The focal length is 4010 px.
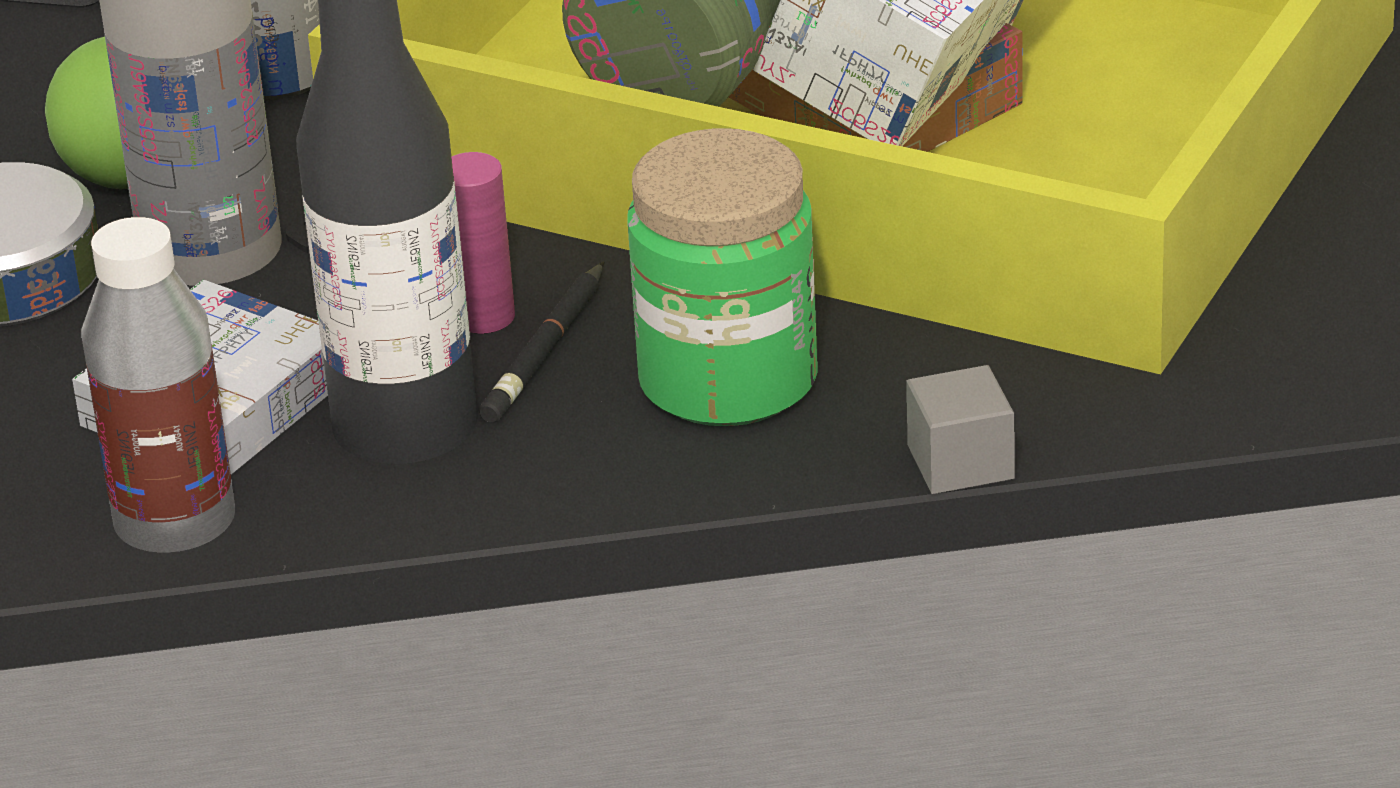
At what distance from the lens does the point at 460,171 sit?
5.451 feet

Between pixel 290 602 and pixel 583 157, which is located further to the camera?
pixel 583 157

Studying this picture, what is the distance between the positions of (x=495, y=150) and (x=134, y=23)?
0.571 ft

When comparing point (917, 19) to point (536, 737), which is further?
point (536, 737)

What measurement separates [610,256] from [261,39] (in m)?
0.214

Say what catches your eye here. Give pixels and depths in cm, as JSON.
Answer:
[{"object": "cylinder", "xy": [483, 241], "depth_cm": 166.9}, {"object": "block", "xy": [960, 429], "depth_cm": 157.3}]

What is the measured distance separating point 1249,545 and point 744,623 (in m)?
0.348

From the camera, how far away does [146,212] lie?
172.5cm

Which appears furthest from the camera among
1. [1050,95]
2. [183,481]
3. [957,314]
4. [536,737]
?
[536,737]

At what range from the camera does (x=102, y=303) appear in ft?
5.021

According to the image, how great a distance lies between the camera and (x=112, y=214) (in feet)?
5.864

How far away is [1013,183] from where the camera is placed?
5.358 feet

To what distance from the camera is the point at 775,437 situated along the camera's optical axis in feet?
5.333

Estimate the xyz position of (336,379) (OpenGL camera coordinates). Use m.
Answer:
(-0.146, 0.006, -1.613)

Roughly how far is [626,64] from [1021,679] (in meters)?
0.963

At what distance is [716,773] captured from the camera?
254.2 cm

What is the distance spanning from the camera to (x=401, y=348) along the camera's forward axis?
159.1 centimetres

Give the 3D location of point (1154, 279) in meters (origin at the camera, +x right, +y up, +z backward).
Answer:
(0.184, 0.046, -1.623)
